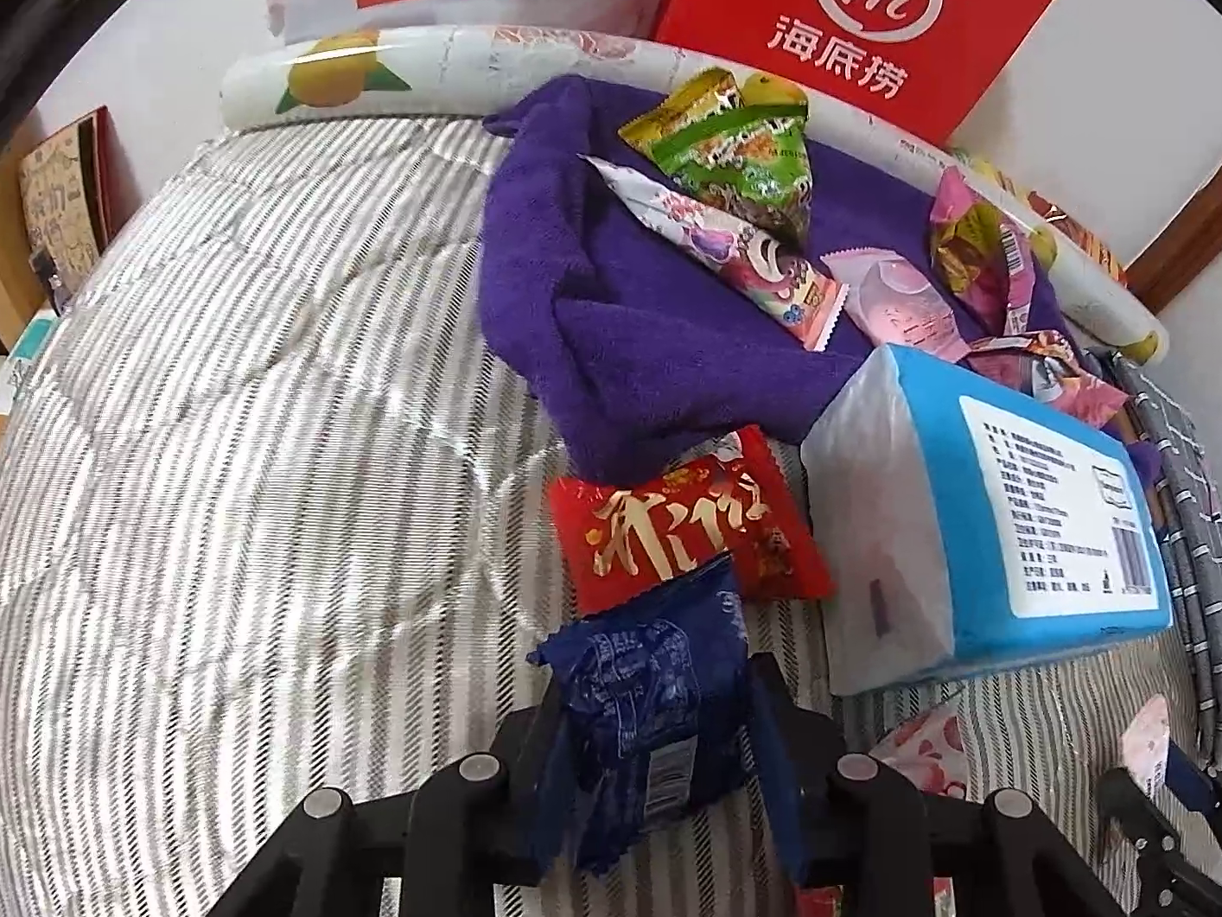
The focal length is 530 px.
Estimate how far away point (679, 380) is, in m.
0.14
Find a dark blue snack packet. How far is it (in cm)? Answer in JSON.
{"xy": [646, 709], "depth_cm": 9.8}
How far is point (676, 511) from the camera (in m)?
0.13
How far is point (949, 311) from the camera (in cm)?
19.8
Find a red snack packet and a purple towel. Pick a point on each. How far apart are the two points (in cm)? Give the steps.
Red snack packet: at (683, 528), depth ≈ 13.0 cm
Purple towel: at (642, 319), depth ≈ 13.1 cm
Difference in the image plane ≈ 5.6 cm
Depth difference = 13.1 - 13.0 = 0.1 cm
Distance = √(difference in the image plane² + depth difference²) = √(5.6² + 0.1²) = 5.6 cm
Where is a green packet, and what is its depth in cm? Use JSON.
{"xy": [736, 155], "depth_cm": 16.7}
